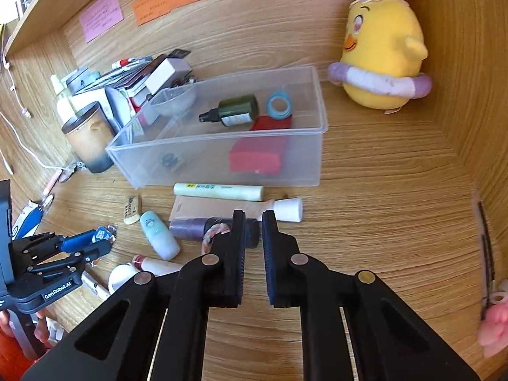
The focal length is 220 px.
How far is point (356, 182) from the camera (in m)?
0.21
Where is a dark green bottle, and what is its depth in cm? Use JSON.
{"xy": [241, 109], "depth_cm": 30.4}
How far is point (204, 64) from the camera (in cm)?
41.3
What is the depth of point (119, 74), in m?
0.34
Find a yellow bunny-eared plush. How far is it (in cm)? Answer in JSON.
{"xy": [384, 41], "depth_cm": 19.7}
